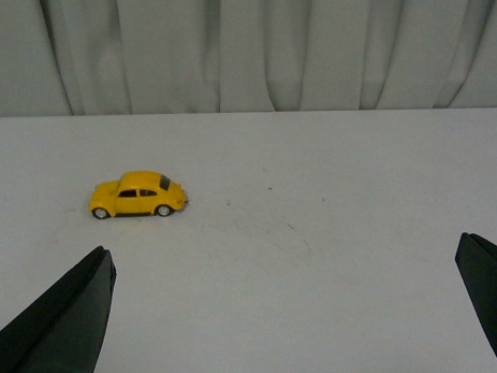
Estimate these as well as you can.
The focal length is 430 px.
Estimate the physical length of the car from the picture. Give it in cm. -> Maybe 10.5 centimeters.
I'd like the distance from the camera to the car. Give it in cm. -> Approximately 47.5 centimeters.
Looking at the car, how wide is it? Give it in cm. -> Close to 4.9 centimeters.
